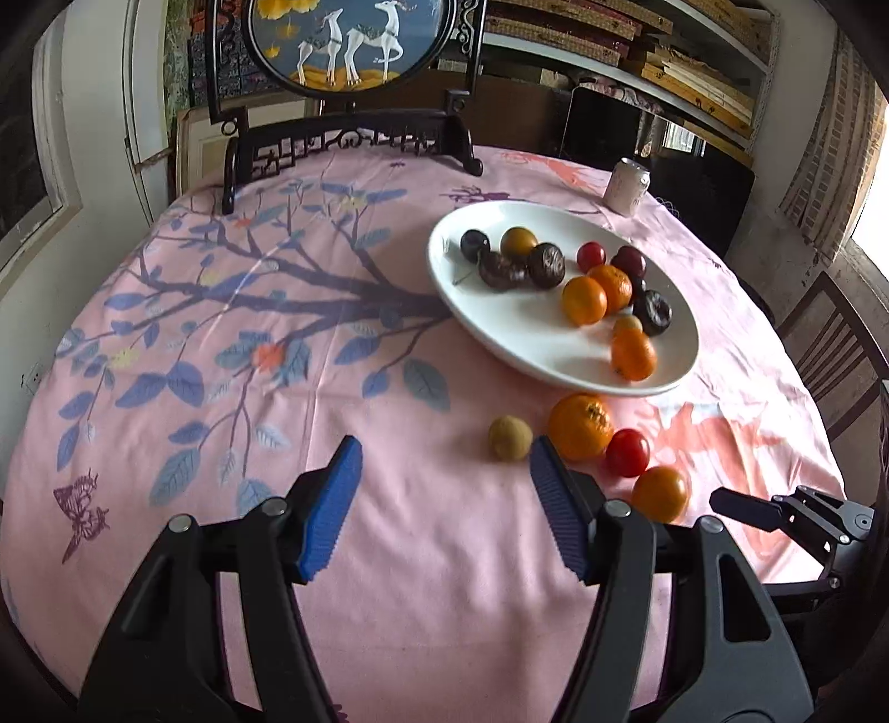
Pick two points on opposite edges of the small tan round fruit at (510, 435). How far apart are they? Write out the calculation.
True size ~ 2.5 cm
Opposite edges: (510, 416), (510, 461)
Size in pixels = 461 - 416 = 45 px
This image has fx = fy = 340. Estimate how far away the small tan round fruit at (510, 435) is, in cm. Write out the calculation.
Distance from the camera = focal length * true size / size in pixels = 340 * 2.5 / 45 = 18.9 cm
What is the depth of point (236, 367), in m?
0.206
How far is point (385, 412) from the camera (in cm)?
20.0
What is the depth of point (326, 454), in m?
0.177
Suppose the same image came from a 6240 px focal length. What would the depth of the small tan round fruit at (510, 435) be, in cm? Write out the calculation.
Distance from the camera = focal length * true size / size in pixels = 6240 * 2.5 / 45 = 346.7 cm
